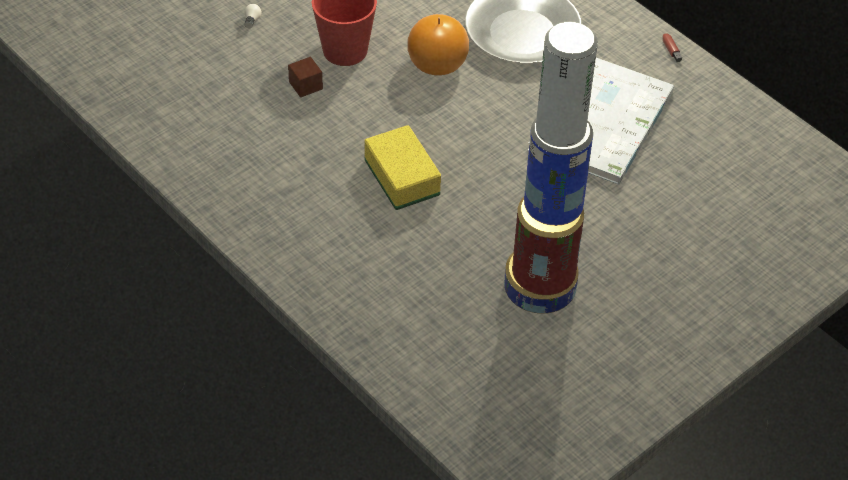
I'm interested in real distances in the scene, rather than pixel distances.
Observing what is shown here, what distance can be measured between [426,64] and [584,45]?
526mm

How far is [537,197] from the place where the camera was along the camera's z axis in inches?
72.52

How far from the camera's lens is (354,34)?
218.2cm

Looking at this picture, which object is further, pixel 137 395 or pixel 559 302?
pixel 137 395

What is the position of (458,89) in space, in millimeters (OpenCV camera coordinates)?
(45, -195, 2211)

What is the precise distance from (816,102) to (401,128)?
2.824ft

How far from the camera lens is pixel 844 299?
201.5cm

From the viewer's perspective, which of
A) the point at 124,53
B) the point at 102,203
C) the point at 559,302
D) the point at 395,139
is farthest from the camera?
the point at 102,203

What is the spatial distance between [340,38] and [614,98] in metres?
0.359

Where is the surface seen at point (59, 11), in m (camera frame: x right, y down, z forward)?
(-0.489, -0.307, 2.291)

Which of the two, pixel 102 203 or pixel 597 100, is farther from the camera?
pixel 102 203

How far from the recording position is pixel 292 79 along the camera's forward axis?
7.199 ft

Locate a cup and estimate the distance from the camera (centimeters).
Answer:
(344, 29), 217.0 centimeters

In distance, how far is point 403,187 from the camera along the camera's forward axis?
2.048 m

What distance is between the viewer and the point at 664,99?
7.173 feet

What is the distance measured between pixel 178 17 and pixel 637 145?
0.642 meters

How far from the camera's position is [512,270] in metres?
1.961

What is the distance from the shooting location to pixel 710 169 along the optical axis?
2.128 meters
